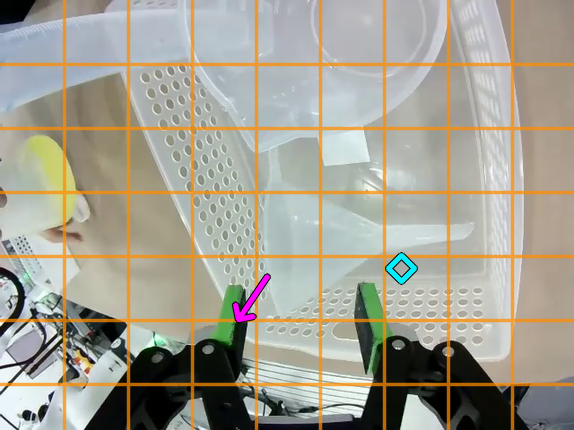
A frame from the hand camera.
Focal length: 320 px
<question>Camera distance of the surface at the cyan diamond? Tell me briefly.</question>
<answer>26.0cm from the camera.</answer>
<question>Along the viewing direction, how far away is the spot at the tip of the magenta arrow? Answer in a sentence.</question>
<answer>The spot at the tip of the magenta arrow sits about 12.3cm away.</answer>
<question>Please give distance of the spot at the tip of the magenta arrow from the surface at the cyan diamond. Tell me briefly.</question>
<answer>About 17.9cm.</answer>
